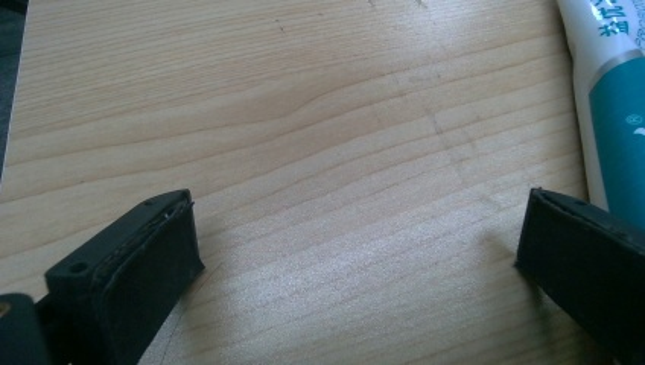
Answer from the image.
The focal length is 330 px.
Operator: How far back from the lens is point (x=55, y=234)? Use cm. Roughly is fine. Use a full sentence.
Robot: From the look of it, point (x=55, y=234) is 10cm from the camera.
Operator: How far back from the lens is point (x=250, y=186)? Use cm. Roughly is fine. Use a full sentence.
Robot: From the look of it, point (x=250, y=186) is 11cm from the camera.
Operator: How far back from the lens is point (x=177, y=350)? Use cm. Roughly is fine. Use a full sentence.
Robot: From the look of it, point (x=177, y=350) is 9cm from the camera.
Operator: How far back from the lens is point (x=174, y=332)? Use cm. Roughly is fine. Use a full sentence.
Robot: From the look of it, point (x=174, y=332) is 9cm from the camera.
